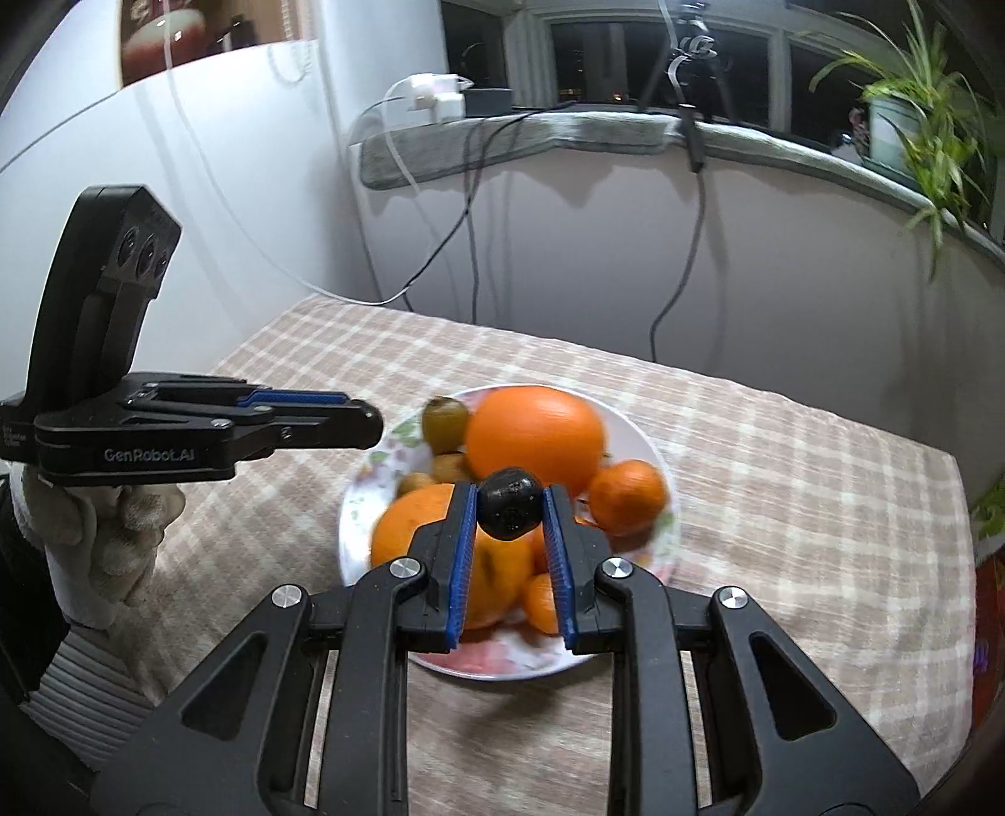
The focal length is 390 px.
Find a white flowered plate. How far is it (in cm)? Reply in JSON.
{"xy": [507, 649], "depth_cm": 14.2}
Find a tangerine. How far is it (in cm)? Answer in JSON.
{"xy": [546, 432], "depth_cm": 18.3}
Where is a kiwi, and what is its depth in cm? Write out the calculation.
Location: (445, 415)
Edge pixels: (445, 397), (445, 453)
Apparent size = 453 - 397 = 56 px
Actual size ≈ 3.2 cm
Distance from the camera = focal length × actual size / apparent size = 390 × 3.2 / 56 = 22.3 cm
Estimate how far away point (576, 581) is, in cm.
7.5
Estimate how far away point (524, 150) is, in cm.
36.5
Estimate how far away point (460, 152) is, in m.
0.398
